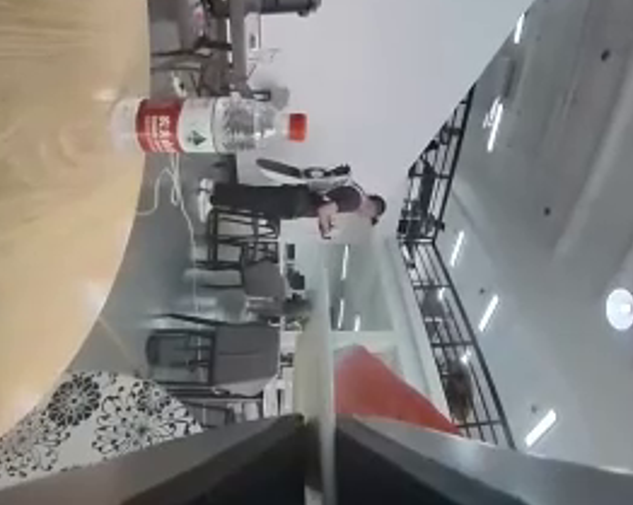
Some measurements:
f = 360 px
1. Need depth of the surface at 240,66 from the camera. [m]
about 1.57 m
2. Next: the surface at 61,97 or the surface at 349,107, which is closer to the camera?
the surface at 61,97
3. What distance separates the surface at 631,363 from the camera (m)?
about 3.61 m
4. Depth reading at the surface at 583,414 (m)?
about 4.01 m
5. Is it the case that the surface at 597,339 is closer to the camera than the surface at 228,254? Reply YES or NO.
NO
